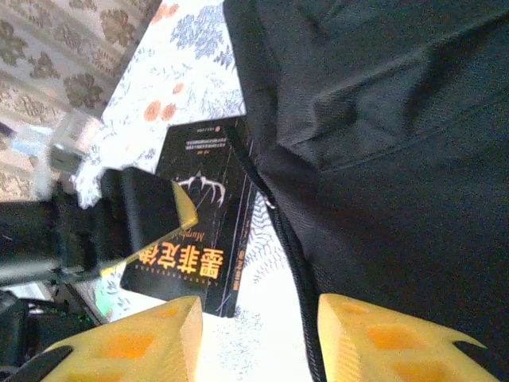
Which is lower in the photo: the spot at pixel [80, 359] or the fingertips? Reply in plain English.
In the photo, the spot at pixel [80, 359] appears lower than the fingertips.

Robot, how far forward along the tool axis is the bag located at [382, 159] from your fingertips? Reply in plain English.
In the gripper's forward direction, the gap from the tips to the bag located at [382, 159] measures 7.0 centimeters.

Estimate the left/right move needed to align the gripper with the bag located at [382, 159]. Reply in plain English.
Compared with the fingertips, the bag located at [382, 159] sits off to the side by 5.9 centimeters to the right.

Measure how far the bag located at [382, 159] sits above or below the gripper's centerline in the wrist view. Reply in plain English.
To bring the jaws onto the bag located at [382, 159] vertically in the wrist view, the gripper should travel 2.3 centimeters up.

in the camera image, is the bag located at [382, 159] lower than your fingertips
No.

